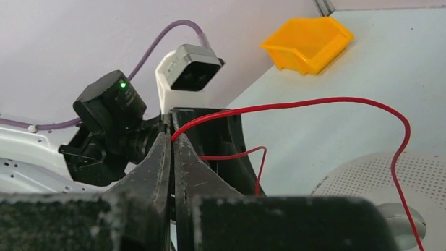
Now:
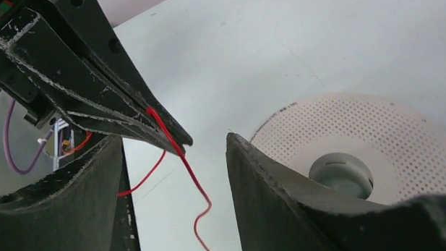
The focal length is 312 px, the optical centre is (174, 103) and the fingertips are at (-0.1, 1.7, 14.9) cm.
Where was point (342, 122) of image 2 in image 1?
[372, 179]
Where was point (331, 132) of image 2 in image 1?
[367, 189]
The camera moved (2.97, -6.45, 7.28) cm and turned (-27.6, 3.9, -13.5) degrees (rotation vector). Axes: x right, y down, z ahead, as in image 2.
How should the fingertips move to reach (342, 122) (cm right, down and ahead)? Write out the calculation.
Match in image 1: (372, 179)
Lens distortion: small
Without the rotation = (372, 179) rotated by (27.6, -3.9, 13.5) degrees = (334, 67)
Disparity in y = 67 - 122 = -55 px
Pixels from centre = 67 - 103 = -36 px
Depth = (focal length * move down - pixels from centre * move ahead) / disparity = (312 * (-6.45) - (-36) * 7.28) / (-55) = (-2012.4 - (-262.08)) / (-55) = -1750.32 / (-55) = 31.8 cm
Right of the camera = (x - centre x) * depth / focal length = (342 - 174) * 31.8 / 312 = 17.1 cm
Down from the camera = (y - centre y) * depth / focal length = (122 - 103) * 31.8 / 312 = 1.9 cm
Offset = (right, down, depth) - fingertips = (17.1, 1.9, 31.8) - (-0.1, 1.7, 14.9) = (17.2, 0.2, 16.9) cm
Between the fingers? no
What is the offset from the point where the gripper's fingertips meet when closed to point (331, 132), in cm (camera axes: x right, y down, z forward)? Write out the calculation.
Match in image 1: (367, 189)
Lens distortion: small
Without the rotation = (367, 189) rotated by (27.6, -3.9, 13.5) degrees = (325, 74)
Disparity in y = 74 - 132 = -58 px
Pixels from centre = 74 - 103 = -29 px
Depth = (focal length * move down - pixels from centre * move ahead) / disparity = (312 * (-6.45) - (-29) * 7.28) / (-58) = (-2012.4 - (-211.12)) / (-58) = -1801.28 / (-58) = 31.1 cm
Right of the camera = (x - centre x) * depth / focal length = (331 - 174) * 31.1 / 312 = 15.6 cm
Down from the camera = (y - centre y) * depth / focal length = (132 - 103) * 31.1 / 312 = 2.9 cm
Offset = (right, down, depth) - fingertips = (15.6, 2.9, 31.1) - (-0.1, 1.7, 14.9) = (15.7, 1.2, 16.2) cm
Between the fingers? no
